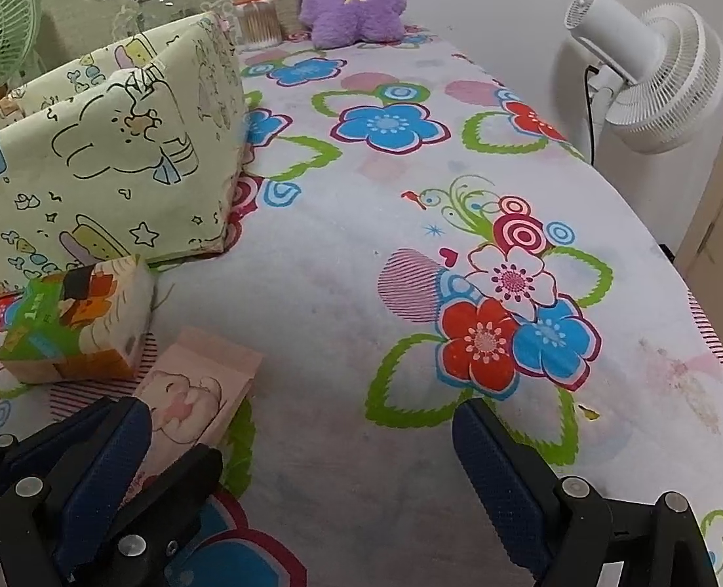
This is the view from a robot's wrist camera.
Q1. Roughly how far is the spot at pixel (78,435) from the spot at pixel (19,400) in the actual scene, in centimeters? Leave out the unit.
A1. 7.4

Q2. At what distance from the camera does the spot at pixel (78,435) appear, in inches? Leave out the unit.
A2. 4.1

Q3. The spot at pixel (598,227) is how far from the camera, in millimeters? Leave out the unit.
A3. 184

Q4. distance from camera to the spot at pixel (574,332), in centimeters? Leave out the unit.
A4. 14.5

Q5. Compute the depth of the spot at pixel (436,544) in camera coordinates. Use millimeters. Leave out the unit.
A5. 100

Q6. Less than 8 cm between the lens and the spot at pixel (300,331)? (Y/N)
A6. N

